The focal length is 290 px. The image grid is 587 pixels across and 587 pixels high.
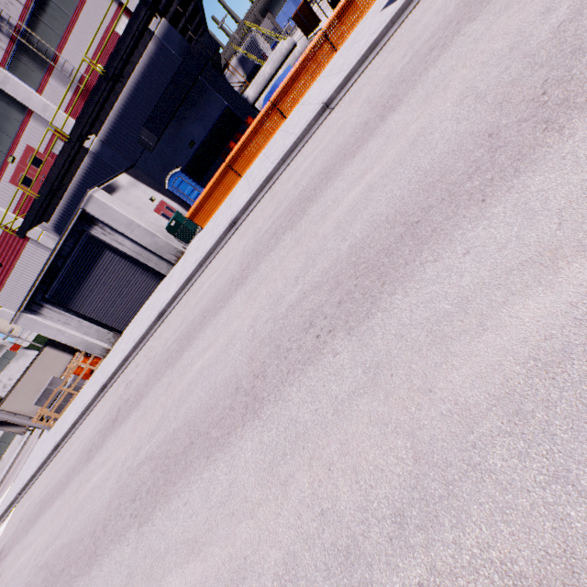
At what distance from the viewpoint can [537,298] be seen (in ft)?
7.33

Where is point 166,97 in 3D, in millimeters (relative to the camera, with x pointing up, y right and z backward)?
(11676, -7574, -17500)

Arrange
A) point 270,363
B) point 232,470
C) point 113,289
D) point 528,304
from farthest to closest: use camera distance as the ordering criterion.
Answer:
point 113,289 > point 270,363 > point 232,470 > point 528,304

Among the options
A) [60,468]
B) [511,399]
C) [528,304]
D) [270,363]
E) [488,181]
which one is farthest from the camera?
[60,468]

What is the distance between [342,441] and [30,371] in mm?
35113

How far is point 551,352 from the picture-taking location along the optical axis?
78.8 inches

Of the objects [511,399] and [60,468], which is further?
[60,468]

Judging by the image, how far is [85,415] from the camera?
14094mm

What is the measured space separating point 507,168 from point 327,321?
2.62m

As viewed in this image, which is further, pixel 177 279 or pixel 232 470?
pixel 177 279

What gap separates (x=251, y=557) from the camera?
297 centimetres

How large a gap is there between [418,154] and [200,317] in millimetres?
6741

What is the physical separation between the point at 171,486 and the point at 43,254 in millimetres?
24752

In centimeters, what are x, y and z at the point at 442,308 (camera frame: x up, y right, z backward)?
(-14, 142, -280)

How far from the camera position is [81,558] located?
6.09 m

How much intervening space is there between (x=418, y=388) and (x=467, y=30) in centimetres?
654

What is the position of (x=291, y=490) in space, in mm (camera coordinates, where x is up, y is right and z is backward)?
(-2029, -24, -3027)

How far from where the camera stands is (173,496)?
4641 millimetres

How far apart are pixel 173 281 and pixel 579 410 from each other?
46.1ft

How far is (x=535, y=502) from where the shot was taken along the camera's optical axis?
1.70 m

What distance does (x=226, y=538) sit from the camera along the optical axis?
3355mm

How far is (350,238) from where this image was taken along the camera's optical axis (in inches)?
183

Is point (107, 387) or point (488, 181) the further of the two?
point (107, 387)
